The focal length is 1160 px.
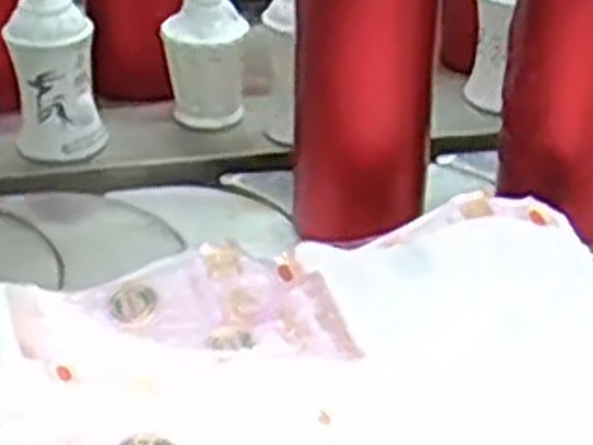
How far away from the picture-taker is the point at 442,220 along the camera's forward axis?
65.6cm

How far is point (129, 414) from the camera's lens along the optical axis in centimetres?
52.9

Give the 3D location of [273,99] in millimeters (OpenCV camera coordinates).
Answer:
(-17, -89, 847)

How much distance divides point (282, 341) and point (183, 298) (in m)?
0.06

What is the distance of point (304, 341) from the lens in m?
0.59

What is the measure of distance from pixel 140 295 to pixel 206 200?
18.0 centimetres

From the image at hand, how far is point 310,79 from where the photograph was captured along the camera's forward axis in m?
0.67

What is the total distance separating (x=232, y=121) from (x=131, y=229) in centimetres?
13.5

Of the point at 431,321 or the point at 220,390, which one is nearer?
the point at 220,390

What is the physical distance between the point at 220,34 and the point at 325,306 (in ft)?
0.92

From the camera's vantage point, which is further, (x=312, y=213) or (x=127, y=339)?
(x=312, y=213)

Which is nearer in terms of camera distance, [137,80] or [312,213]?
[312,213]

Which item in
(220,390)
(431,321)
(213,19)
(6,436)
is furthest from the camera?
(213,19)

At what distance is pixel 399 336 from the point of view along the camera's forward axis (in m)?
0.60

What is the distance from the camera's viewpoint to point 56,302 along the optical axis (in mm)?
594

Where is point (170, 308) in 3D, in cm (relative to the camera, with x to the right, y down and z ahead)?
(-6.5, 4.4, 59.7)

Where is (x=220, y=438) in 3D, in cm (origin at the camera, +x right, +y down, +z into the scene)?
(-3.4, 9.8, 52.6)

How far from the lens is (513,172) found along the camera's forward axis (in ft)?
2.42

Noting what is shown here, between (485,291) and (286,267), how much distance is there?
11.1 cm

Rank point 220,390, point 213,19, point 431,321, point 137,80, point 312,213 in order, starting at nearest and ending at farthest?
1. point 220,390
2. point 431,321
3. point 312,213
4. point 213,19
5. point 137,80

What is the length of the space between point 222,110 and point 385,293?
9.95 inches

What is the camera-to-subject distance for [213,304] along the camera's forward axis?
60.2 centimetres

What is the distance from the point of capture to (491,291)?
635 millimetres
